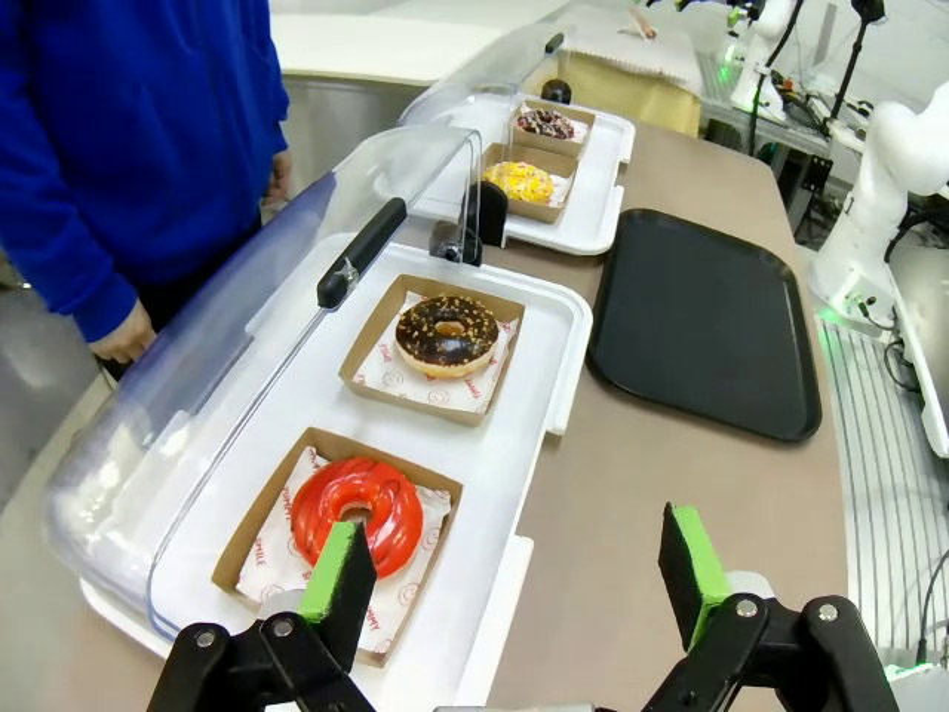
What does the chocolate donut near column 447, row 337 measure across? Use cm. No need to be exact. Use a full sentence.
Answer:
Side to side, the width of the chocolate donut near column 447, row 337 is about 9 cm.
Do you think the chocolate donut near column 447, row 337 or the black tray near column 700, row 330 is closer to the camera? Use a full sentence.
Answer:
Of the black tray near column 700, row 330 and the chocolate donut near column 447, row 337, the one nearer the lens is the chocolate donut.
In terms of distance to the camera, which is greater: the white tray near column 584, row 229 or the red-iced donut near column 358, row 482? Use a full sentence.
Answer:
Between the white tray near column 584, row 229 and the red-iced donut near column 358, row 482, the one lying at greater depth is the white tray.
